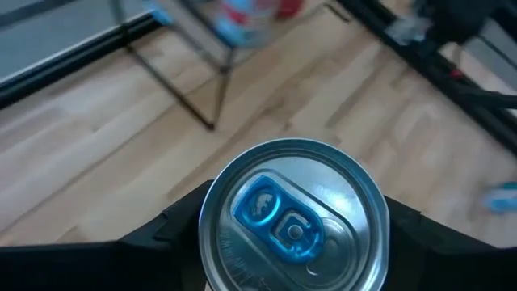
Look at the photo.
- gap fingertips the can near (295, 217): 3.1 cm
